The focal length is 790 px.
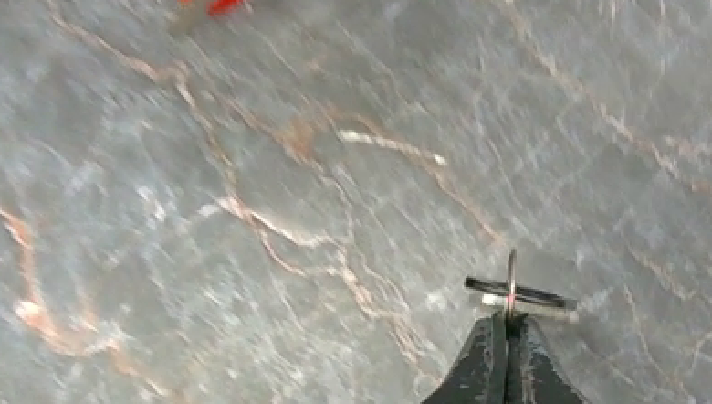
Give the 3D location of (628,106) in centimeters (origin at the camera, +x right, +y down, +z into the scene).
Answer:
(7.9, -2.8, 22.0)

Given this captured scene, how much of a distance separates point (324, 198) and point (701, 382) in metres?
0.118

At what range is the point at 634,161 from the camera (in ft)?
0.707

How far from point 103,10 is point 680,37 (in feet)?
0.596

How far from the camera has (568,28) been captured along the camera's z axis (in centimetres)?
23.2

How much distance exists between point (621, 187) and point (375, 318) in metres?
0.079

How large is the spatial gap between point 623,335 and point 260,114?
0.414ft

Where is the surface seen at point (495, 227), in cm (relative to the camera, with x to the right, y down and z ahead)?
(4.0, 0.7, 22.1)

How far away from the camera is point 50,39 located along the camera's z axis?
27.7 cm

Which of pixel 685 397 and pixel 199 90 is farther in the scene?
pixel 199 90

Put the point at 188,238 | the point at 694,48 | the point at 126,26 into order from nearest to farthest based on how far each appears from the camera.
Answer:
1. the point at 694,48
2. the point at 188,238
3. the point at 126,26

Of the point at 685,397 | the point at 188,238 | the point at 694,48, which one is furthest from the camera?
the point at 188,238

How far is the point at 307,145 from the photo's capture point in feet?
0.797

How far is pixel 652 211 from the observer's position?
210 mm

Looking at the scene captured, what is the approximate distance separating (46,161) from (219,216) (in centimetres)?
5.9

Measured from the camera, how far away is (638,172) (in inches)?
8.43

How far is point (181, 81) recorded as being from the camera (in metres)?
0.260

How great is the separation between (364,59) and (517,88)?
0.048 metres

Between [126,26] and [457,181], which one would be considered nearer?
[457,181]

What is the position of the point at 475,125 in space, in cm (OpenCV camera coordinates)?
(3.6, -2.3, 23.1)

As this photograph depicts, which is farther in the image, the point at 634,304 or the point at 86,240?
the point at 86,240

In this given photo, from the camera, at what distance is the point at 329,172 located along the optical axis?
23.9 centimetres

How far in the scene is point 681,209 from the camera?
20.8cm
